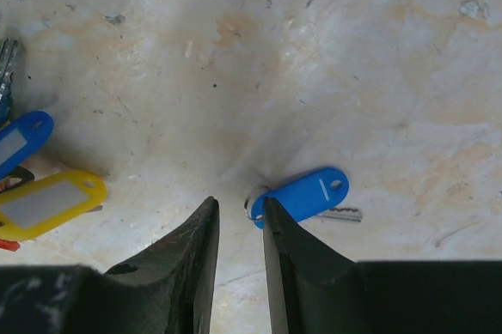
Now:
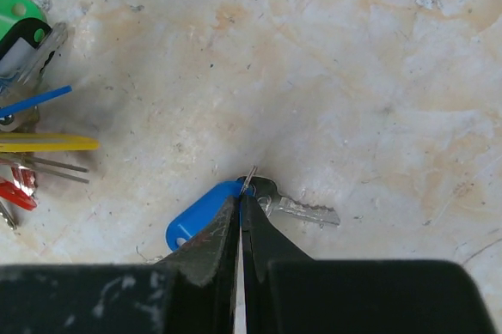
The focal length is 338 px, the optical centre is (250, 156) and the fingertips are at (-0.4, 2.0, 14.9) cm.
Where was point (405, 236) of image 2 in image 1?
[395, 224]
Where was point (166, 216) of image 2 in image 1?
[176, 220]
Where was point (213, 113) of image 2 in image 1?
[219, 133]
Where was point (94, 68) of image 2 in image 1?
[76, 91]
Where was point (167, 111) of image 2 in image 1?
[168, 132]
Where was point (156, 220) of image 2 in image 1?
[168, 223]
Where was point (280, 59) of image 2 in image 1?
[293, 77]
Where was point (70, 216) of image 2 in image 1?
[82, 225]
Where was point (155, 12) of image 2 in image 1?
[140, 24]
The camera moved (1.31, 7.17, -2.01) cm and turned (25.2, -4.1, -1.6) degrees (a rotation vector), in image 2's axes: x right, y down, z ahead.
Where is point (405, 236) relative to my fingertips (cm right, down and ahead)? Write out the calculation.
In image 1: (395, 224)
Lens distortion: small
Corrected for the turn = (395, 224) rotated by (-25.2, 4.1, 1.6) degrees = (458, 420)
Parallax in y = 420 - 236 = 184 px
Pixels from centre = 420 - 156 = 264 px
Depth = (focal length × move down - pixels from centre × move ahead) / parallax = (338 × 7.17 - 264 × (-2.01)) / 184 = (2423.46 - (-530.64)) / 184 = 2954.1 / 184 = 16.1 cm
Right of the camera = (x - centre x) × depth / focal length = (405 - 250) × 16.1 / 338 = 7.4 cm
Down from the camera = (y - centre y) × depth / focal length = (236 - 156) × 16.1 / 338 = 3.8 cm
From the fingertips = (right, down, depth) - fingertips = (7.4, 3.8, 16.1) - (-0.4, 2.0, 14.9) = (7.8, 1.8, 1.2) cm
Would the fingertips close on that exact spot? no
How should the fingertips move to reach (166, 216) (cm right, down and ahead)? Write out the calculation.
In image 1: (176, 220)
Lens distortion: small
Corrected for the turn = (176, 220) rotated by (-25.2, 4.1, 1.6) degrees = (184, 396)
Parallax in y = 396 - 216 = 180 px
Pixels from centre = 396 - 156 = 240 px
Depth = (focal length × move down - pixels from centre × move ahead) / parallax = (338 × 7.17 - 240 × (-2.01)) / 180 = (2423.46 - (-482.4)) / 180 = 2905.86 / 180 = 16.1 cm
Right of the camera = (x - centre x) × depth / focal length = (166 - 250) × 16.1 / 338 = -4.0 cm
Down from the camera = (y - centre y) × depth / focal length = (216 - 156) × 16.1 / 338 = 2.9 cm
From the fingertips = (right, down, depth) - fingertips = (-4.0, 2.9, 16.1) - (-0.4, 2.0, 14.9) = (-3.6, 0.9, 1.2) cm
Would the fingertips close on that exact spot? maybe
